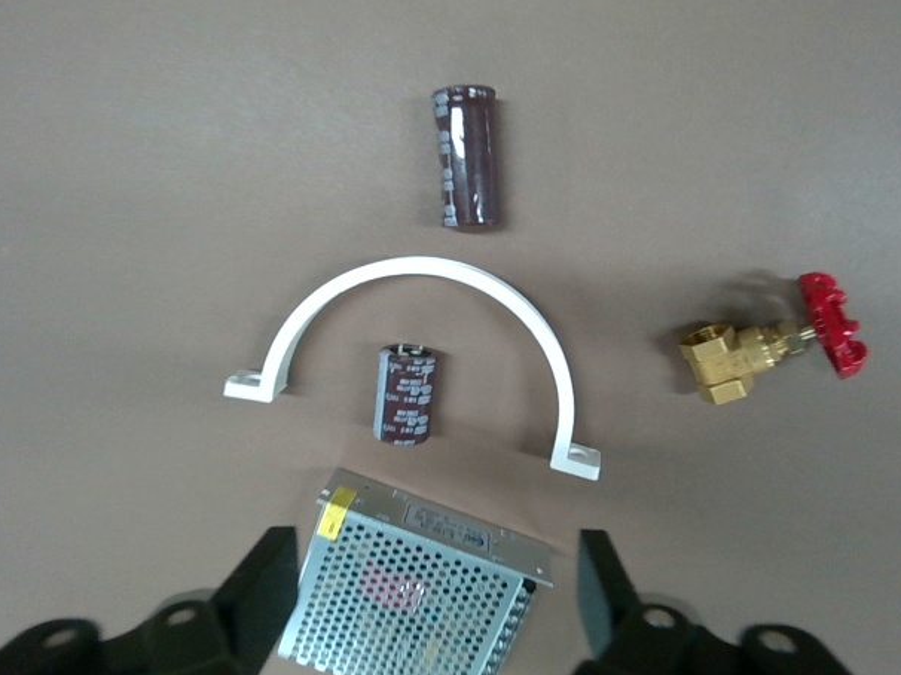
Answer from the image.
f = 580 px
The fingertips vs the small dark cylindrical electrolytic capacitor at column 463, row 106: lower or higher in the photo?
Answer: lower
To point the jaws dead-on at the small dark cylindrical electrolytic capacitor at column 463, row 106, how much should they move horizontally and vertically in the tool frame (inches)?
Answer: 0.2 in to the right, 6.4 in up
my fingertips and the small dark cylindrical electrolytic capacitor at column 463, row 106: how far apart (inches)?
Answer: approximately 7.7 in
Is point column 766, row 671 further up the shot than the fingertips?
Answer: no
